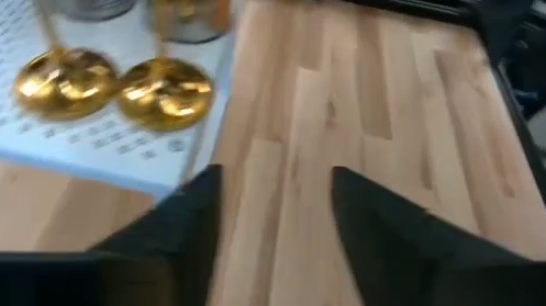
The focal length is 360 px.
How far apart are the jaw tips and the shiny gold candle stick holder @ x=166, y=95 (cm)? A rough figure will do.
15 centimeters.

